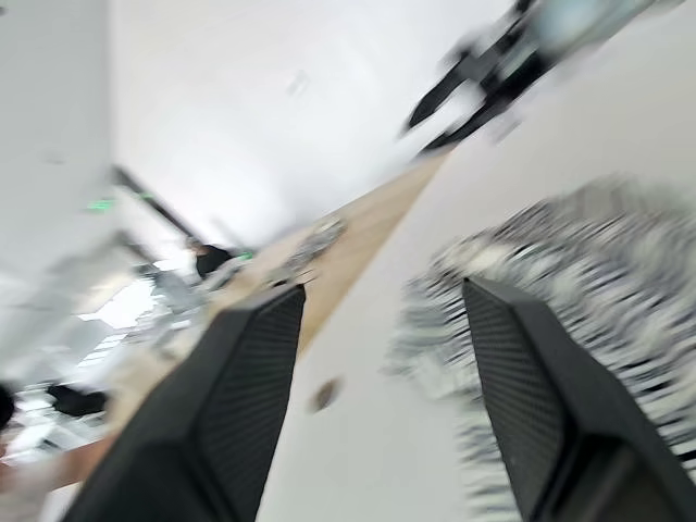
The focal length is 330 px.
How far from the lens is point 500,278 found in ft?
1.02

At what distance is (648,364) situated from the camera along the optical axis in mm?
193

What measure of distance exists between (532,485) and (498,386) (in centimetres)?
2.1

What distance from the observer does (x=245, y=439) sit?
66 millimetres

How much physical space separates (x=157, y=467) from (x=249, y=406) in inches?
0.78

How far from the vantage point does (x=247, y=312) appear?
0.07 metres

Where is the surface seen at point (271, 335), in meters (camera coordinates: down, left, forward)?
(0.014, 0.021, 0.078)

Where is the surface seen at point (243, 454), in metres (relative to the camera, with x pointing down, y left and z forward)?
(0.035, 0.024, 0.065)

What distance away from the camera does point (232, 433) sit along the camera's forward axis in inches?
2.43

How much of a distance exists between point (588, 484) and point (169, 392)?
0.233ft

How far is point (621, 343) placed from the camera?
0.21 meters

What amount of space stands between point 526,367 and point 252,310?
5.7cm

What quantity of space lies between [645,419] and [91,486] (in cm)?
8.1

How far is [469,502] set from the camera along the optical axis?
7.90 inches

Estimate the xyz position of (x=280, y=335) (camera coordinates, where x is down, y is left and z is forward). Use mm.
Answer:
(15, 21, 84)

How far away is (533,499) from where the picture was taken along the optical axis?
0.06 m

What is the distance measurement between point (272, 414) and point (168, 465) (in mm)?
29

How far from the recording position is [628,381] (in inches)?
7.60
